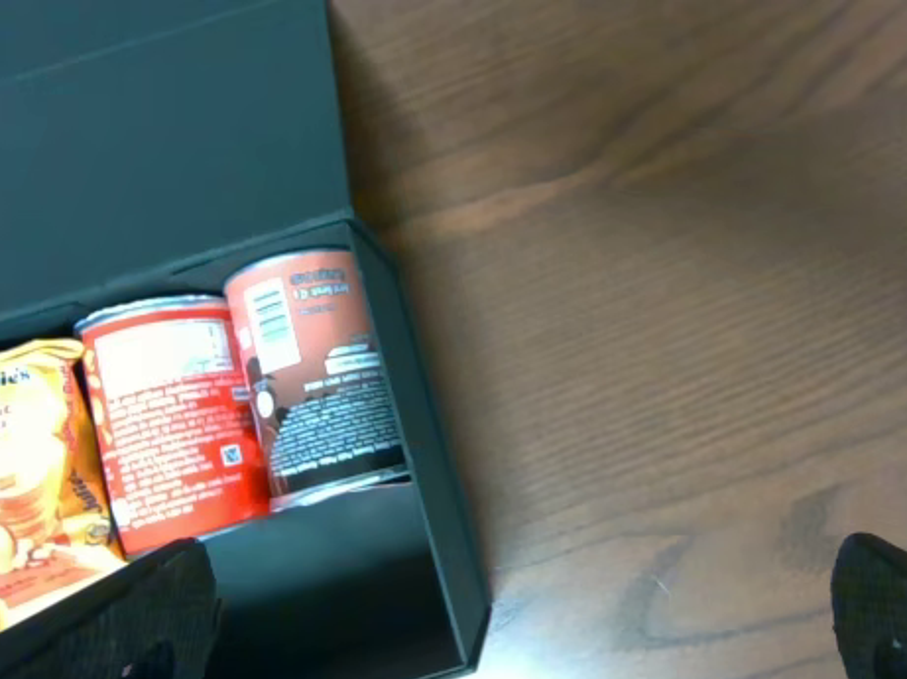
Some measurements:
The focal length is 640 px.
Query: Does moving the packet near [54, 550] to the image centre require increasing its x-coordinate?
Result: Yes.
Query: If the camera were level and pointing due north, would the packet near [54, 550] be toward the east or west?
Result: West.
